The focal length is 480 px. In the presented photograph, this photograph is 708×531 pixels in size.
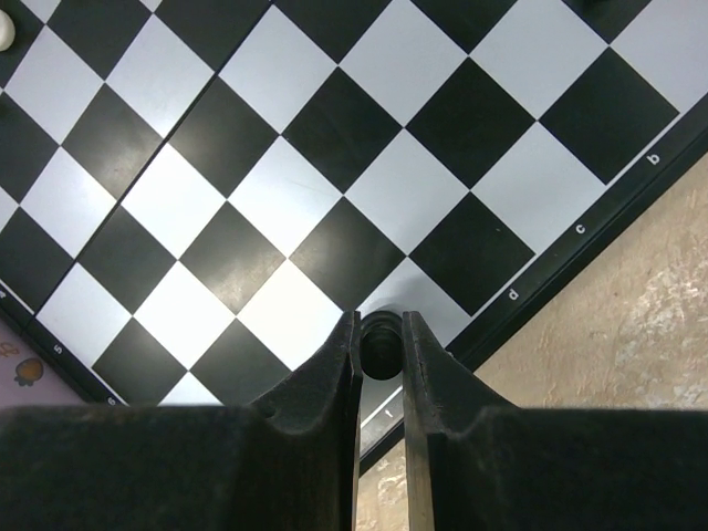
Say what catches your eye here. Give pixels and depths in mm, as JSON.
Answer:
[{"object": "small black-and-white checkered chessboard", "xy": [405, 181], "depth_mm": 167}]

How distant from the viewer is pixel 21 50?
0.193 meters

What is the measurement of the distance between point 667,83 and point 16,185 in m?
0.243

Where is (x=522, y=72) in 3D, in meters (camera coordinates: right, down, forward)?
(0.056, -0.063, 0.155)

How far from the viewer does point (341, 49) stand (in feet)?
0.547

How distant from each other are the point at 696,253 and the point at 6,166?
26.8 cm

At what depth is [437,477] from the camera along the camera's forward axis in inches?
1.94

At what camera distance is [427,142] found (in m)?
0.164

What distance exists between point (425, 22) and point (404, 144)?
4.0 cm

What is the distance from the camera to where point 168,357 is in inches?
7.75

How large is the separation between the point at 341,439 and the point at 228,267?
5.17 inches

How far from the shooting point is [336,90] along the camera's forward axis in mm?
169

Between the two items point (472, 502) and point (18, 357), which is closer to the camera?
point (472, 502)

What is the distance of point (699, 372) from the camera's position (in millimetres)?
168

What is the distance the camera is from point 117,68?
0.186m

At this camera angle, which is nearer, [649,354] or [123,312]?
[649,354]

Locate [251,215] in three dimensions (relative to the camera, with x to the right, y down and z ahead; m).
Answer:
(-0.037, -0.019, 0.181)
